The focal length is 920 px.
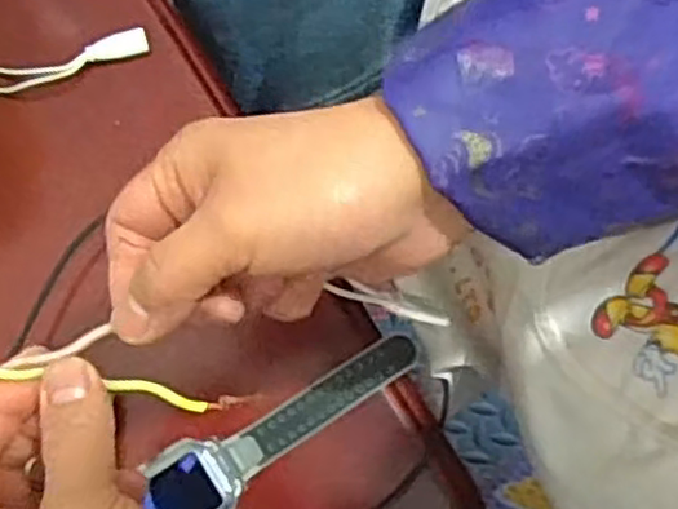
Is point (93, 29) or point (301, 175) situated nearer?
point (301, 175)

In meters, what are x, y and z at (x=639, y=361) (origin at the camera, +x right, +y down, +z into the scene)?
(0.128, 0.045, 0.393)

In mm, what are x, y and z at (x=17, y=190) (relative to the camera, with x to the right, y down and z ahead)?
(-183, -36, 520)

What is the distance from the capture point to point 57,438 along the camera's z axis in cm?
26.9

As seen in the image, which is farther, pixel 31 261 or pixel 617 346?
pixel 31 261

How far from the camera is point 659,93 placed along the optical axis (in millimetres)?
258

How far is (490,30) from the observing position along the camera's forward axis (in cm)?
26.2

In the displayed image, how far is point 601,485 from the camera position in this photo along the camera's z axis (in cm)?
39.1

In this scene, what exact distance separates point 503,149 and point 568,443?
191mm

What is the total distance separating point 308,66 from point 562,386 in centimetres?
21.4

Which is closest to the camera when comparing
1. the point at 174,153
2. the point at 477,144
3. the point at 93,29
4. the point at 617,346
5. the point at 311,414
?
the point at 477,144

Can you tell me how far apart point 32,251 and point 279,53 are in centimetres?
18.3

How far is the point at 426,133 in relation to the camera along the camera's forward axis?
26.5 centimetres

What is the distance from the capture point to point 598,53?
0.253 meters

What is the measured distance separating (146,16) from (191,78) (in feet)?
0.134

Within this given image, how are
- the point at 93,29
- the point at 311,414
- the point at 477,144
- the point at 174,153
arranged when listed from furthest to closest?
the point at 93,29, the point at 311,414, the point at 174,153, the point at 477,144

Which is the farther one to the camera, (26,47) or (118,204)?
(26,47)

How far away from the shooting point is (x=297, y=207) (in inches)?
10.45

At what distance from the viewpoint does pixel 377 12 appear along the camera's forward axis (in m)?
0.414

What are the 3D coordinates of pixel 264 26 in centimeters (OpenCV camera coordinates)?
(-4.2, -12.7, 51.1)

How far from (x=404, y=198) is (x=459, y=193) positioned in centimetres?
1.6

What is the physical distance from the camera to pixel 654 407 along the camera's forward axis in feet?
1.258

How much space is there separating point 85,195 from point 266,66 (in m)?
0.128
